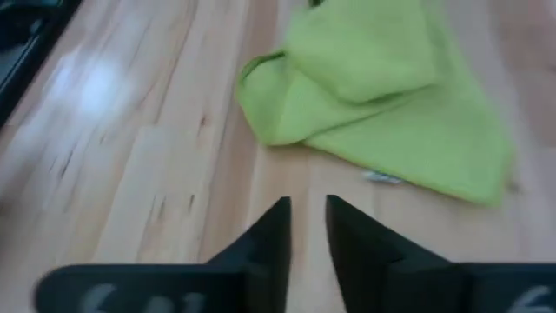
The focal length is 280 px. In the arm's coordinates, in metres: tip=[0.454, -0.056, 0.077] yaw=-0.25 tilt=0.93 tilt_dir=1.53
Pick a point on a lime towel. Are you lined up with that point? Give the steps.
Lime towel: at (366, 91)
Going straight down, the gripper lands at: (331, 254)
Gap right in the picture ~ 0.036 m
Gap up in the picture ~ 0.097 m
Picture right, in the arm's axes = (cos(yaw), sin(yaw)) = (cos(-0.25), sin(-0.25)) = (0.969, -0.247)
Picture up, in the arm's axes = (-sin(yaw), cos(yaw)) = (0.247, 0.969)
Move = gap right * picture right + gap up * picture up = 0.036 * (0.969, -0.247) + 0.097 * (0.247, 0.969) = (0.059, 0.085) m
Target = tip + move = (0.454, -0.056) + (0.059, 0.085) = (0.513, 0.029) m
Distance to move = sqrt(0.059**2 + 0.085**2) = 0.103 m
Lined up (within 0.02 m)? 0.103 >= 0.02, so no
